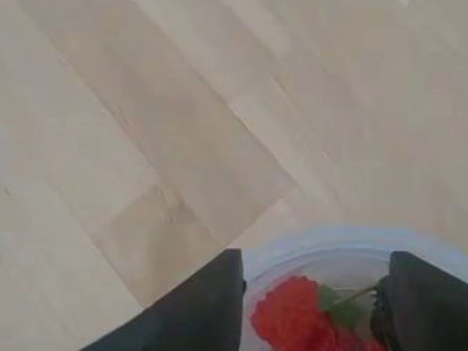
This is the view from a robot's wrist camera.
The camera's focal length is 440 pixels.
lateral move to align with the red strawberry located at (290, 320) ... Left by 0.5 cm.
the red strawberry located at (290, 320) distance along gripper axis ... 4.1 cm.
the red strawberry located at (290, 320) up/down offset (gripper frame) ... Down by 3.9 cm.
